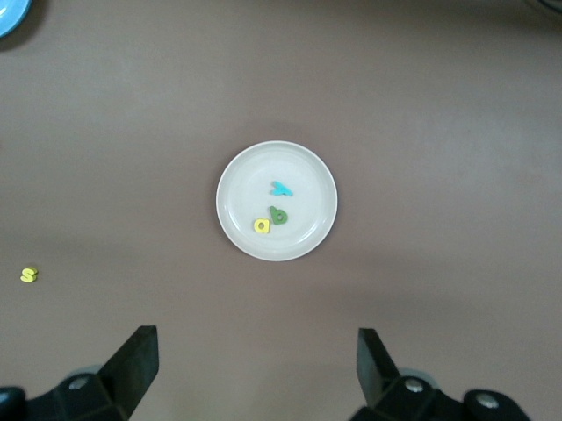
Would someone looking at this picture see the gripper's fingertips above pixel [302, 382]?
yes
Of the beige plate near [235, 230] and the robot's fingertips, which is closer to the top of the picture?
the beige plate near [235, 230]
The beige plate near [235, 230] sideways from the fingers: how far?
left by 6.5 cm
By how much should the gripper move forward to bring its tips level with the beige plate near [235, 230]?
40.8 cm
